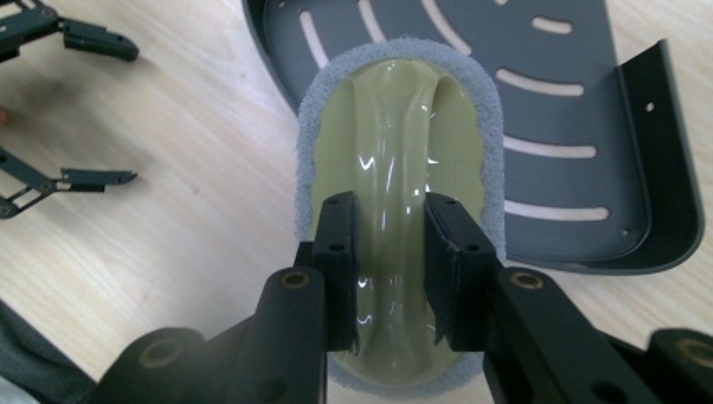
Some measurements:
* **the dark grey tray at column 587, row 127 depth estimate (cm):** 23
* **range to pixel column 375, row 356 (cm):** 10
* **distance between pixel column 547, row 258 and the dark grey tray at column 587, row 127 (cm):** 9
